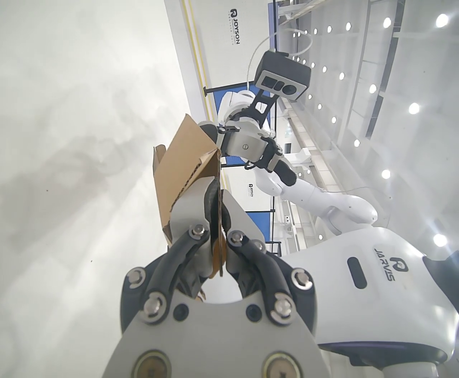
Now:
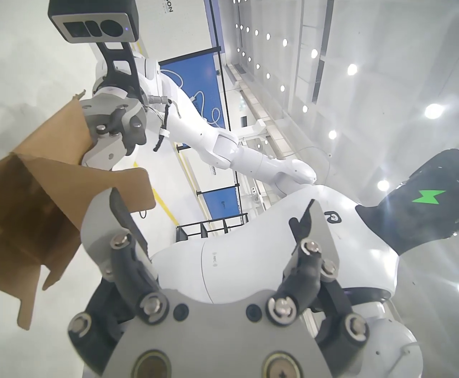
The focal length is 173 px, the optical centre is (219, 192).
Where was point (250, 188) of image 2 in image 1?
[284, 216]
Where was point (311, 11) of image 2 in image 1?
[373, 48]
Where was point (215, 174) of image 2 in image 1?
[252, 196]
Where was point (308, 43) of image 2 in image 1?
[367, 78]
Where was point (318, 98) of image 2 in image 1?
[373, 133]
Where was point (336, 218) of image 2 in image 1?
[403, 266]
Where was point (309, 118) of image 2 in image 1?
[360, 153]
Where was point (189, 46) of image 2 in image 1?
[247, 74]
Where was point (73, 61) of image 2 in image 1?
[167, 82]
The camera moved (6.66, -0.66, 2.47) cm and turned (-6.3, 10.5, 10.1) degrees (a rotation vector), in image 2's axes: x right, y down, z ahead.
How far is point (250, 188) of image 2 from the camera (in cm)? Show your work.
Match in image 1: (284, 216)
Lens distortion: small
With the camera's turn undone = (284, 216) rotated by (6.3, -10.5, -10.1) degrees = (251, 188)
Shift in x = 251 − 250 = 1 px, too small to triangulate
Depth by eye ≈ 567.8 cm
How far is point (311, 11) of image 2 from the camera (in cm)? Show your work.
Match in image 1: (373, 48)
Lens distortion: too large to triangulate
Depth by eye ≈ 374.1 cm
